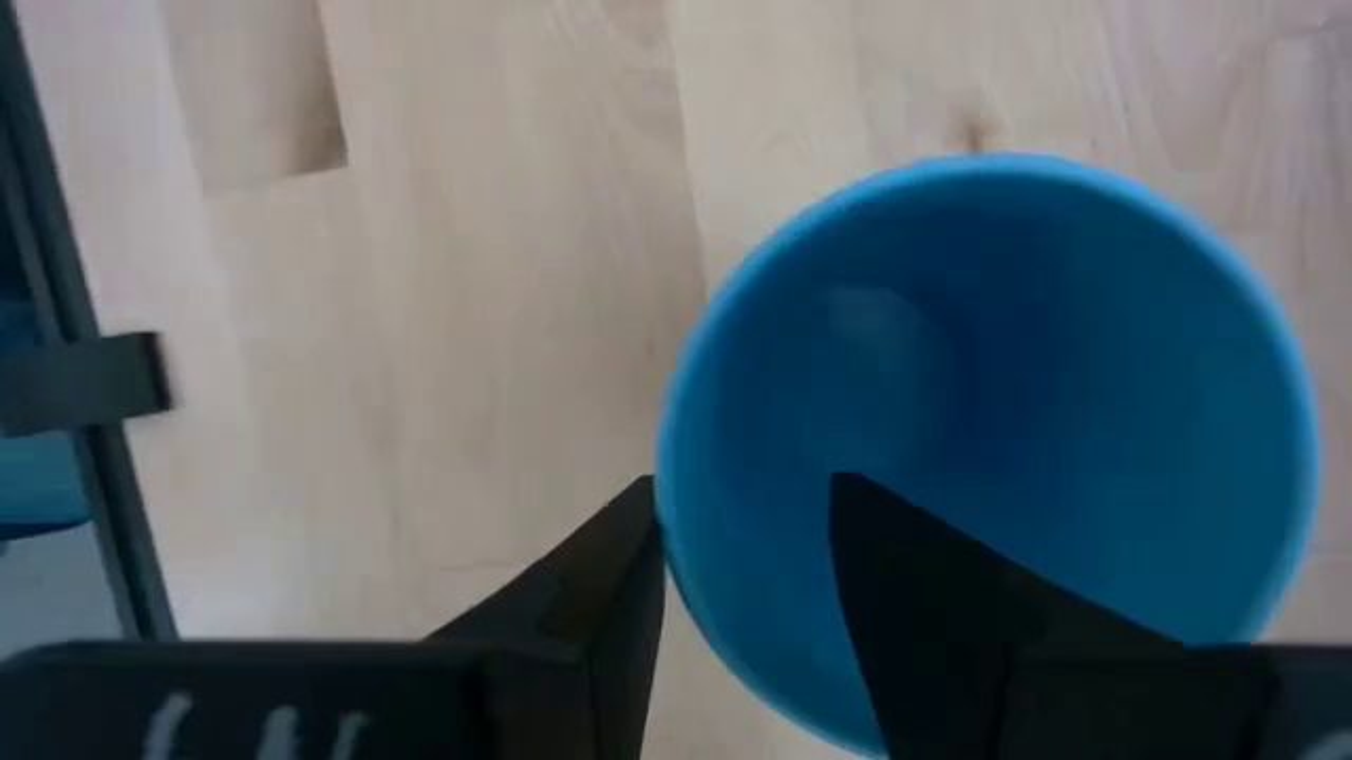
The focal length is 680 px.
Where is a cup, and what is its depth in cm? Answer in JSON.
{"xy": [993, 338], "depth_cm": 15.1}
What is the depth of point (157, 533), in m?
0.223
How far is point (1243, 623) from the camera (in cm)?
8.2
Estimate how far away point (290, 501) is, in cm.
21.4
